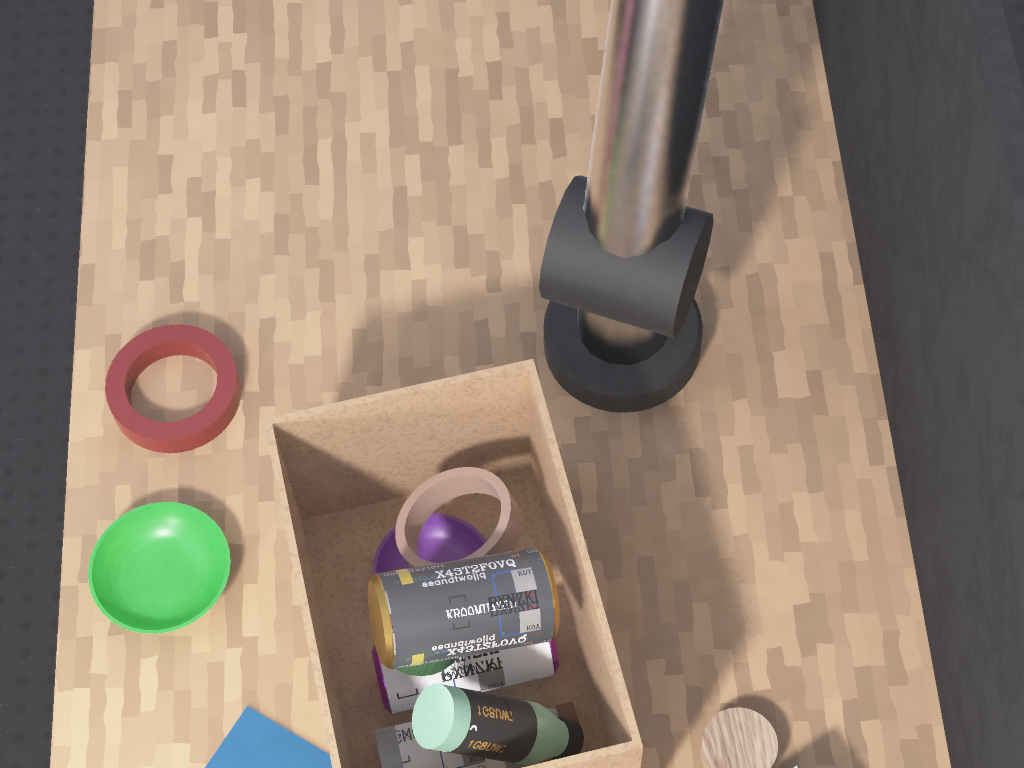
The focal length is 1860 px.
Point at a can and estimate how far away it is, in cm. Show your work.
Position in the image: (463, 608)
Endpoints: (371, 623), (556, 592)
Size in the image = sqrt((556 - 371)**2 + (623 - 592)**2) = 188 px
True size ~ 12.7 cm
Depth = focal length * true size / size in the image = 1860 * 12.7 / 188 = 125.6 cm
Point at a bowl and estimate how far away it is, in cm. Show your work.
Position in the image: (159, 567)
Endpoints: (94, 600), (223, 535)
Size in the image = sqrt((223 - 94)**2 + (600 - 535)**2) = 144 px
True size ~ 10.9 cm
Depth = focal length * true size / size in the image = 1860 * 10.9 / 144 = 140.8 cm
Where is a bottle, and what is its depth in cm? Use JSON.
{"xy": [492, 726], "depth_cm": 126.3}
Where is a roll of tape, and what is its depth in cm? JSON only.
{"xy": [451, 489], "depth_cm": 139.1}
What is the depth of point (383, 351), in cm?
155.6
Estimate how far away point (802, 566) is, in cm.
145.4
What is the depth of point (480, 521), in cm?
147.6
